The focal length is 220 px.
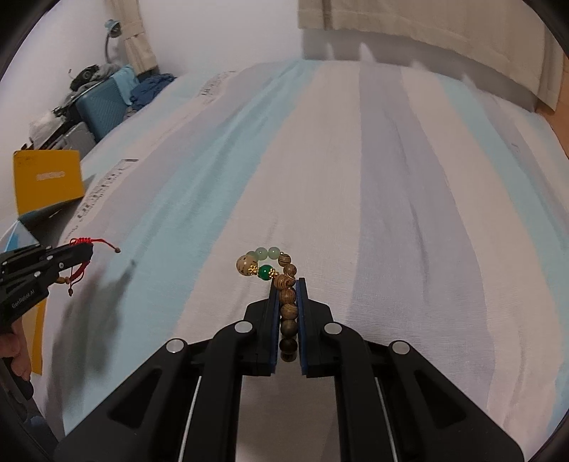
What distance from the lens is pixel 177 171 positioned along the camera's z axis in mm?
327

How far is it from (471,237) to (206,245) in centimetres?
30.2

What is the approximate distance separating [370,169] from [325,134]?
0.118m

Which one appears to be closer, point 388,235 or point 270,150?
point 388,235

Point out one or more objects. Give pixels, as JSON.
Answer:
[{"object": "blue suitcase", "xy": [103, 106]}, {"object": "curtain", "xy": [408, 32]}, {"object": "wooden bead bracelet", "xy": [286, 295]}, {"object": "red bracelet", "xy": [79, 273]}]

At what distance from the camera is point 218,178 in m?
0.297

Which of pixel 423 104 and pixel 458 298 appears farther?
pixel 423 104

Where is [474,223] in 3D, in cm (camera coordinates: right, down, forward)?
(23.2, -1.0, 20.3)

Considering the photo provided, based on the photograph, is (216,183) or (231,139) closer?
(216,183)

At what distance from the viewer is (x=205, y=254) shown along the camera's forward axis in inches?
8.45

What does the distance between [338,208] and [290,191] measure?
6.4cm

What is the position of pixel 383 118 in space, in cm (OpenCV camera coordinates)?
(19.3, -23.4, 38.0)

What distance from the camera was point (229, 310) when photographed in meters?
0.173

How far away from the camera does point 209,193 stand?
279 mm

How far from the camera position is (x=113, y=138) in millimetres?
554

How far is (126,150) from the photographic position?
1.494 feet

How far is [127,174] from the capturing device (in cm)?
35.8

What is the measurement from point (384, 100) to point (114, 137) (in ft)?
2.948
